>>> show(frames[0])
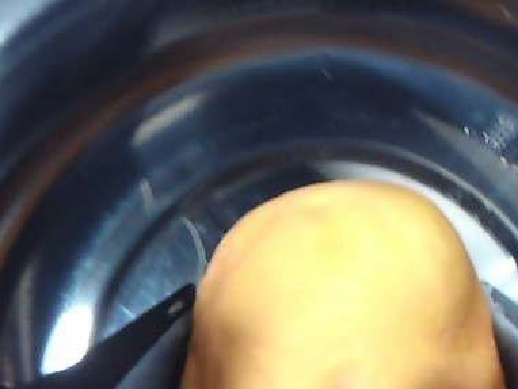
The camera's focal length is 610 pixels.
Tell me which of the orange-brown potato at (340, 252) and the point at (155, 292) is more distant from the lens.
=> point at (155, 292)
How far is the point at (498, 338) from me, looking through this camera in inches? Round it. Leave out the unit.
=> 4
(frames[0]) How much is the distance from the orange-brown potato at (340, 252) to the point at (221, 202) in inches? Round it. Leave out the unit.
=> 3
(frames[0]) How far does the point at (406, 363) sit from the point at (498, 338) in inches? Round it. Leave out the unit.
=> 1
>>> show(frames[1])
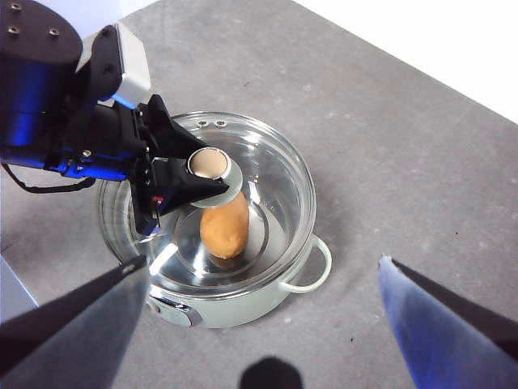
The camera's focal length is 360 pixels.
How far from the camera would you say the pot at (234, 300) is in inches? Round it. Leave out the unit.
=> 15
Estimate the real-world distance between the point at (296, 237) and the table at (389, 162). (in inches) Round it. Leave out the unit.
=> 12
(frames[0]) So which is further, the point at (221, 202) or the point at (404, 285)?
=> point at (221, 202)
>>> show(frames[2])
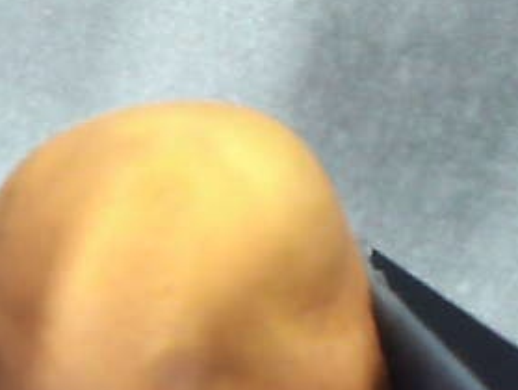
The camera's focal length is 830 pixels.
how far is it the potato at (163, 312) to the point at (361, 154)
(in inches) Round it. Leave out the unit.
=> 7
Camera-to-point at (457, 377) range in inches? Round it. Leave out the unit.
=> 4
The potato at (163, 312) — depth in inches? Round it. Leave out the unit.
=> 4
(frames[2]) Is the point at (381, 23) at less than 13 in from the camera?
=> Yes
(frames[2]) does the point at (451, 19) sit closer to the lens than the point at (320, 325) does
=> No
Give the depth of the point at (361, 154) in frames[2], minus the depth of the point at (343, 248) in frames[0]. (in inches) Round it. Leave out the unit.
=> 6
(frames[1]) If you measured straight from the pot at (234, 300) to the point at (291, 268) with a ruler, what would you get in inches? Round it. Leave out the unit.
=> 3
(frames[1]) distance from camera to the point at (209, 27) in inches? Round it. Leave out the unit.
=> 32
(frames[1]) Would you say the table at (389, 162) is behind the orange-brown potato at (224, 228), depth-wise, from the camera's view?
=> Yes
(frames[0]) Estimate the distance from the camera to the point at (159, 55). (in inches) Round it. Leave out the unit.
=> 6
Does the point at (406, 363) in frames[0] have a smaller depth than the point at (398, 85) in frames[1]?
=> Yes
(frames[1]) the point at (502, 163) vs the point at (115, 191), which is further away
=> point at (502, 163)
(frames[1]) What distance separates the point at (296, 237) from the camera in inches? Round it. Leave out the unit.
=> 16
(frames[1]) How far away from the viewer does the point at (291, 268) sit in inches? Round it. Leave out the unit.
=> 15
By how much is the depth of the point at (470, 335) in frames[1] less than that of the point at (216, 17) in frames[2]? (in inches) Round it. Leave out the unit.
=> 7
